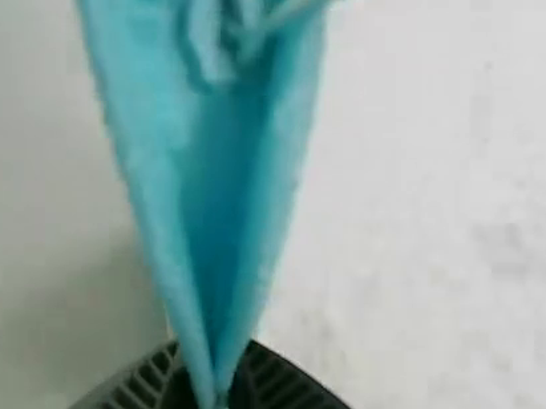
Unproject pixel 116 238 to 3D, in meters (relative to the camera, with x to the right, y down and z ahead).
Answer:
(-0.071, 0.015, 0.267)

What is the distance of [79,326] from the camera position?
0.834 feet

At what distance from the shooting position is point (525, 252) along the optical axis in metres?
0.279

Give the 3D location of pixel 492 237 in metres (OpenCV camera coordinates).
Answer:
(0.099, 0.015, 0.280)

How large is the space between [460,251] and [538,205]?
0.146ft

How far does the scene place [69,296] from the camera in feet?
0.845

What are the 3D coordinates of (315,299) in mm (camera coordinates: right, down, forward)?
(19, 42, 266)

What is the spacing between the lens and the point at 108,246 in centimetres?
26.5

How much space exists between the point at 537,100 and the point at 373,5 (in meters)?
0.092

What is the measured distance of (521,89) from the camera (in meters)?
0.304

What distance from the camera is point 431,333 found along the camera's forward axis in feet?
0.871

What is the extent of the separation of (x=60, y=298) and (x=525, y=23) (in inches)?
10.40

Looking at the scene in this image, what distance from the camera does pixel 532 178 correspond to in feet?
0.952

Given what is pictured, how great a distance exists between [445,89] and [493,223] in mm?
69

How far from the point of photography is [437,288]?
0.890ft

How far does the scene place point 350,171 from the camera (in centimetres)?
28.4

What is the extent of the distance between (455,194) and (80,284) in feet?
0.576

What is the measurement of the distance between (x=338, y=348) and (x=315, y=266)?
3.7cm
